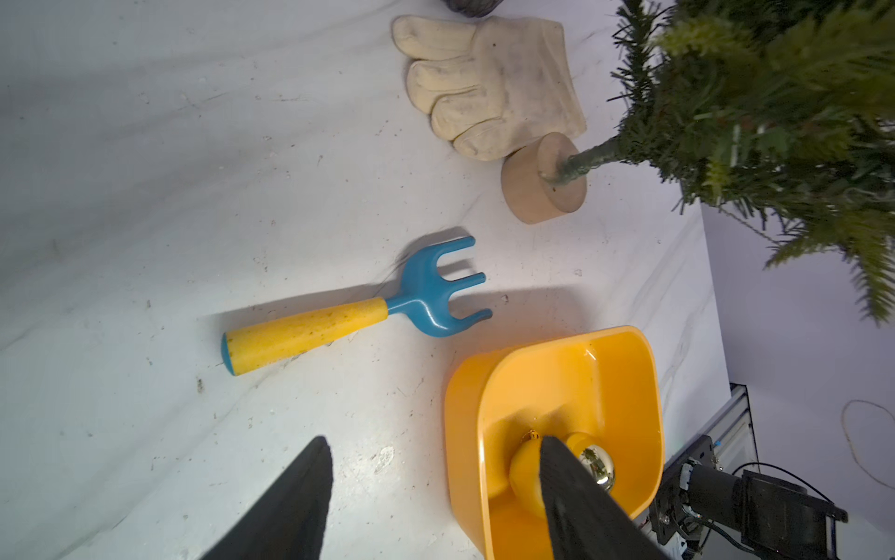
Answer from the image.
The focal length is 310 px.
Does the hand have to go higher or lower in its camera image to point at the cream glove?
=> up
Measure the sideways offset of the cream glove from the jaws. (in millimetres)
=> right by 49 millimetres
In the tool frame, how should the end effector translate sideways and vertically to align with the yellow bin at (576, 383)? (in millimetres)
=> right by 157 millimetres, down by 183 millimetres
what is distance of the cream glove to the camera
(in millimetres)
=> around 322 millimetres
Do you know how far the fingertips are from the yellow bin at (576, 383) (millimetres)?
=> around 321 millimetres
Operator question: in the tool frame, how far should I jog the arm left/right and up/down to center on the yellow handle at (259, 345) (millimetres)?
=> left by 109 millimetres, down by 31 millimetres
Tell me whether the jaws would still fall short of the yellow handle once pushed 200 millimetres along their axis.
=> no
